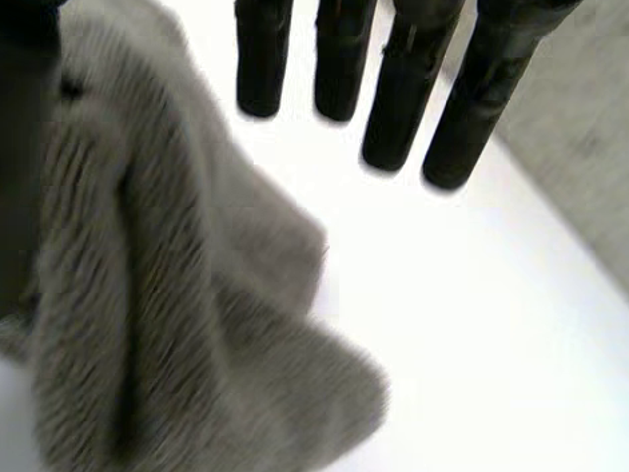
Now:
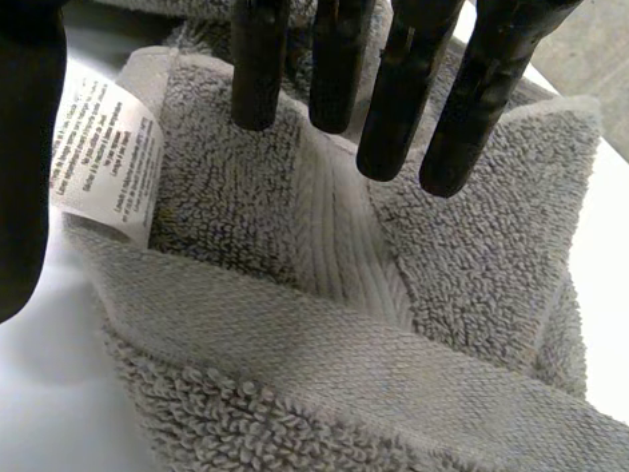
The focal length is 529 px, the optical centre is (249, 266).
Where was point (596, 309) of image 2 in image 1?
[419, 265]
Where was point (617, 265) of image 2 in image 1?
[446, 220]
